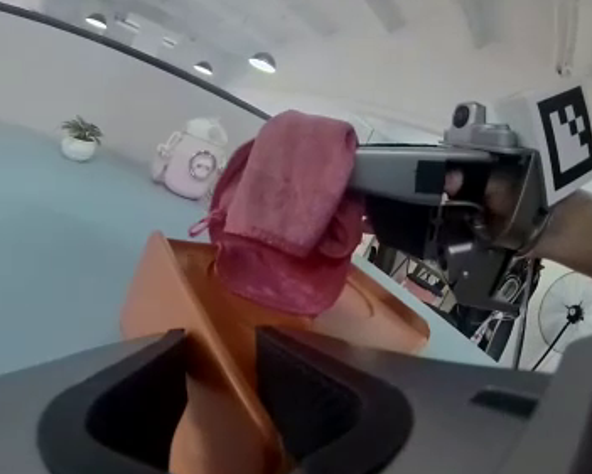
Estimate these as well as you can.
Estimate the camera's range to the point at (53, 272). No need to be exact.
About 6 in from the camera.
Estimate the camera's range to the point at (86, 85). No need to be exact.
About 14 in from the camera.
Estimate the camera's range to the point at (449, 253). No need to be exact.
About 7 in from the camera.
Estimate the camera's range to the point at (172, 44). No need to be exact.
About 154 in from the camera.
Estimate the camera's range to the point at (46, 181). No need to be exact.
About 9 in from the camera.
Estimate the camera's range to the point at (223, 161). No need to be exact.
About 19 in from the camera.
